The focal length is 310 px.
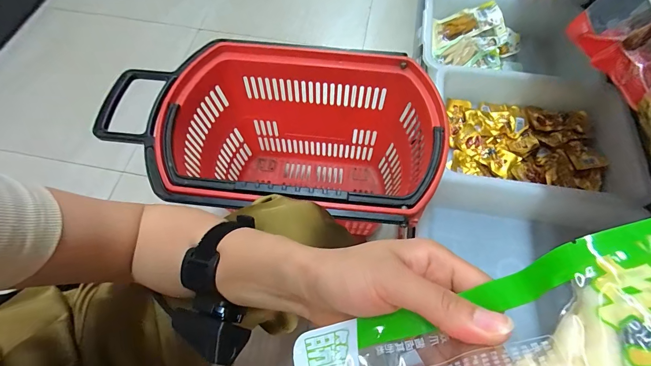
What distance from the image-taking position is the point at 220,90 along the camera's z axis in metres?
0.618

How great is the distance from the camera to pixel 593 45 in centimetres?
35.4

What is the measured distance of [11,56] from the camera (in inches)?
40.19

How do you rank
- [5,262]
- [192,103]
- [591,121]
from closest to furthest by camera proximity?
[5,262]
[192,103]
[591,121]

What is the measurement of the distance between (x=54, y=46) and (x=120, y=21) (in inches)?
9.10

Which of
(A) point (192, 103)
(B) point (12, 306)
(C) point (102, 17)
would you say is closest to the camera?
(B) point (12, 306)

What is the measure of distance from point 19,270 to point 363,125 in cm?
61.1

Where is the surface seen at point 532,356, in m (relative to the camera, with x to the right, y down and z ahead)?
(0.088, 0.074, 0.132)

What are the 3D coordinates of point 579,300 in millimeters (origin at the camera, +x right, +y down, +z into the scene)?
(107, 49, 130)

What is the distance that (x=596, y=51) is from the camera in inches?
13.90

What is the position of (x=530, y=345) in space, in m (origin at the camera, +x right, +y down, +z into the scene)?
(0.089, 0.070, 0.135)

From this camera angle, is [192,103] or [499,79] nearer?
[192,103]

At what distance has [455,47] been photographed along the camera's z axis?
749mm

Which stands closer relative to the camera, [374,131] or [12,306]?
[12,306]

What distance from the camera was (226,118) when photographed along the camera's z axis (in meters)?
0.683

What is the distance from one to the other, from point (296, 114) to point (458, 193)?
1.252ft

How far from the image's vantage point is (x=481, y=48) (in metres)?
0.702

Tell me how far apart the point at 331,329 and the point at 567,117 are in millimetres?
748

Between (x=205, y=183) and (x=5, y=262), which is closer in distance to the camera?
(x=5, y=262)

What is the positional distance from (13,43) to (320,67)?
3.668 feet

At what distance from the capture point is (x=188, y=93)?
55.1 cm

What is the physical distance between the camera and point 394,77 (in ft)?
1.918

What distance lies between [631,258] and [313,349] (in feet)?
0.505
